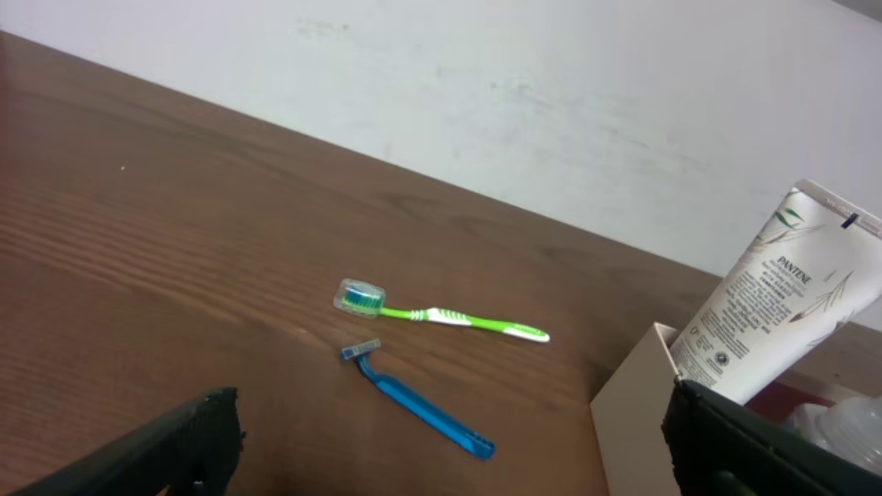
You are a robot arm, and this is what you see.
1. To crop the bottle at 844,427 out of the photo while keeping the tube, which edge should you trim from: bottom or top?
Bottom.
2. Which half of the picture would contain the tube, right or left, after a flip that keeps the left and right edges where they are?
Right.
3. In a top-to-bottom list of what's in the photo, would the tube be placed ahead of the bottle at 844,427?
Yes.
